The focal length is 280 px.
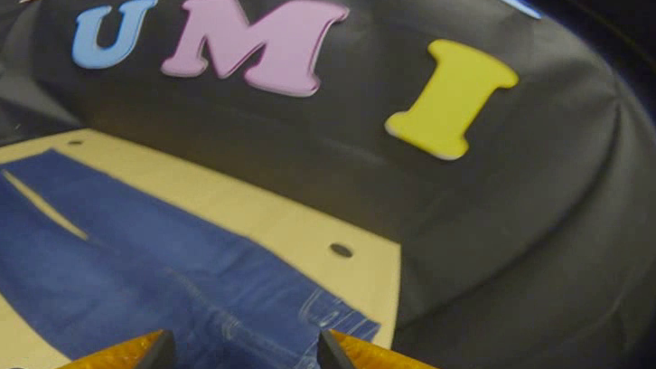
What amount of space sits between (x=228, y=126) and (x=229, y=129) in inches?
0.46

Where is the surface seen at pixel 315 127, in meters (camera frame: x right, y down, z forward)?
(-0.020, -0.148, 0.610)

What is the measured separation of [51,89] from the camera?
455mm

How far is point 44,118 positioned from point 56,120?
0.195 ft

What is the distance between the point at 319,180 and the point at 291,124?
0.17m

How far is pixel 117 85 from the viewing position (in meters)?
0.58

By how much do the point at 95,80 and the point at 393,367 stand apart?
94.8 centimetres

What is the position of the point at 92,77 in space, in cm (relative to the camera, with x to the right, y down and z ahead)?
(-63.3, -44.0, 51.9)

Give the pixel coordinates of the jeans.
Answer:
(136, 274)

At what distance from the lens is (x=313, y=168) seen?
2.185ft

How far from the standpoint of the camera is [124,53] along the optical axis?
1.722 ft

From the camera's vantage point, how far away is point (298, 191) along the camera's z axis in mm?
708

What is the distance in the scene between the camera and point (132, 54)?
538mm

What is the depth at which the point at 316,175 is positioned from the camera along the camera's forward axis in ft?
2.21

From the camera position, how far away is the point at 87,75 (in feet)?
1.65
